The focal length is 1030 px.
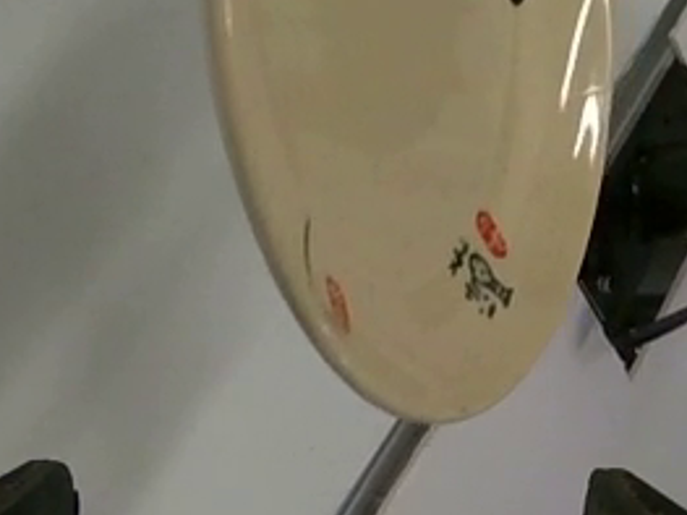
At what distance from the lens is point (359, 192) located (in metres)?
0.194

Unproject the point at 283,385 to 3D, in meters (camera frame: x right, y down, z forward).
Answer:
(-0.029, 0.062, 0.493)

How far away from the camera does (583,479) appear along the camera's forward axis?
65.4 cm

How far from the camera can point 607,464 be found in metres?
0.673

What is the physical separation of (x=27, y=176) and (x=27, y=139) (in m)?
0.014

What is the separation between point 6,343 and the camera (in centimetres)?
40.0

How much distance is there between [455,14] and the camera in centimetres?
22.2

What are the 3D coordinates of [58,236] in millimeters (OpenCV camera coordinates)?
(-114, -8, 417)

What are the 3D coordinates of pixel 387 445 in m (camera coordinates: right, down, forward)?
(0.024, 0.101, 0.543)

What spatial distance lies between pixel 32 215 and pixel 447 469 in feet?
0.897

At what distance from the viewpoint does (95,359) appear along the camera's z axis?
1.396 ft

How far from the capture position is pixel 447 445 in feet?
1.856

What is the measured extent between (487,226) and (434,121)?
0.027 m

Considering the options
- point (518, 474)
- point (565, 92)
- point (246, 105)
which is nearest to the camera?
point (246, 105)

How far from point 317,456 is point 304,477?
0.013m

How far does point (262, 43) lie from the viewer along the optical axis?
6.77 inches

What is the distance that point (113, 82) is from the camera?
1.433 ft

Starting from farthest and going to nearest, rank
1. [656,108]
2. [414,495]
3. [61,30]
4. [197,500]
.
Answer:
[656,108] > [414,495] > [197,500] > [61,30]

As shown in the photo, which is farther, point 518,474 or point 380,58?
point 518,474

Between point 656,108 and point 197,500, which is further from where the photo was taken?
point 656,108

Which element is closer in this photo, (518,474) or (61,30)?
(61,30)

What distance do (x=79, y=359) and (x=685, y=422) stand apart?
49.0 centimetres

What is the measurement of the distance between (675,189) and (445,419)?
0.519 meters
